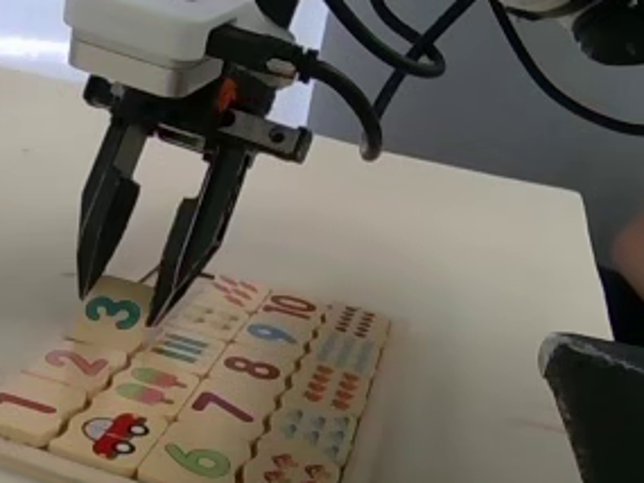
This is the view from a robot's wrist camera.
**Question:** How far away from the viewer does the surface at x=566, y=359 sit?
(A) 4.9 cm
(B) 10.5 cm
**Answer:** (B)

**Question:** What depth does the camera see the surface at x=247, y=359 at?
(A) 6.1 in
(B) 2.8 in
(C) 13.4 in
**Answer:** (C)

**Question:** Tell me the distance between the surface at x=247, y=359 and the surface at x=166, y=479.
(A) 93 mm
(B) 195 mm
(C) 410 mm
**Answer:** (A)

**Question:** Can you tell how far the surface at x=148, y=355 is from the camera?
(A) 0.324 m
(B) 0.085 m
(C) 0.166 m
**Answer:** (A)

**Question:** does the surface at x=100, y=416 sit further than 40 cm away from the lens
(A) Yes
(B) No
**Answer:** (B)

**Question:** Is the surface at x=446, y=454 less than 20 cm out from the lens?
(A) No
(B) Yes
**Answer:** (A)

